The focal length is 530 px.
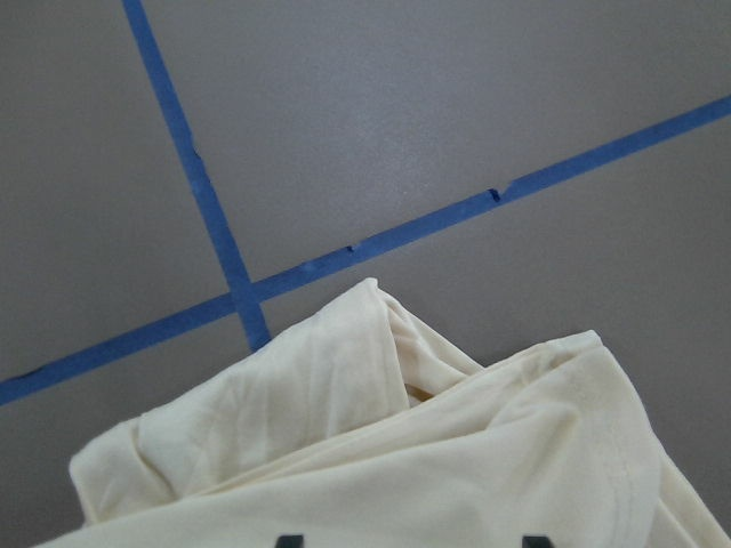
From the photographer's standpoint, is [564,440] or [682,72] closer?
[564,440]

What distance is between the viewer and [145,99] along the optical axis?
27.5 cm

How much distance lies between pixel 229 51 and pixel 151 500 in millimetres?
224

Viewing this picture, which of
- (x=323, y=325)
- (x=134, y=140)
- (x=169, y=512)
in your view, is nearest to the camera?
(x=169, y=512)

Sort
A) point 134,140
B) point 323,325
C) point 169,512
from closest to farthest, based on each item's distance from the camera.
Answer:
point 169,512 < point 323,325 < point 134,140

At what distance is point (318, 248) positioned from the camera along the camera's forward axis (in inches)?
9.66

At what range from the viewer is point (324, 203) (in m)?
0.254

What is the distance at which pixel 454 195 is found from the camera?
0.255 metres

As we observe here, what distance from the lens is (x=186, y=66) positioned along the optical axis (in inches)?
11.14

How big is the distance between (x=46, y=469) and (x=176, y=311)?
80 mm

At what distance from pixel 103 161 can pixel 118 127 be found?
0.068 feet

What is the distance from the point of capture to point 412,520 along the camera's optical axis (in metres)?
0.196

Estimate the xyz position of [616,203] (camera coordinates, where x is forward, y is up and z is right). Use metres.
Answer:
(0.254, 0.033, 0.120)

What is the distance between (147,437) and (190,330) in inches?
1.99

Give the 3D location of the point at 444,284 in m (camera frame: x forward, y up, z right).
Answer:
(0.239, -0.006, 0.035)

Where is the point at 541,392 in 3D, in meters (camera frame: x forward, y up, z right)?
(0.209, -0.047, 0.069)

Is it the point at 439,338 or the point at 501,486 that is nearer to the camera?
the point at 501,486

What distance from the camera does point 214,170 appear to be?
0.853ft

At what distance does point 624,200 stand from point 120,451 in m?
0.245

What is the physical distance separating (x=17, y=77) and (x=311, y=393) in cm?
23.5

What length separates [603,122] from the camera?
27.0cm

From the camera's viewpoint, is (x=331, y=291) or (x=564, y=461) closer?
(x=564, y=461)

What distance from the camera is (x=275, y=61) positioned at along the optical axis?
28.5 cm
